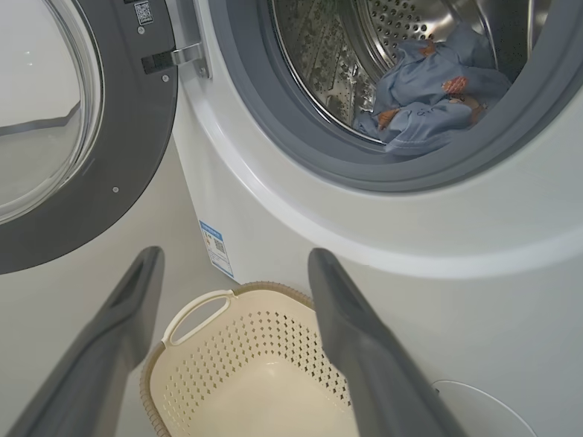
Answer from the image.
Q: The clothes at (430,111) vs the basket at (242,393), which is nearer the lens?
A: the clothes
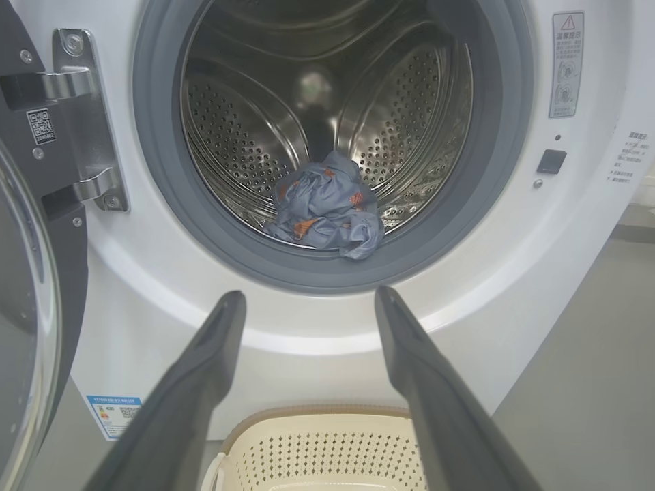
Q: The spot at pixel (611,110) vs the white tag at (41,127), which is nearer the lens?
A: the white tag at (41,127)
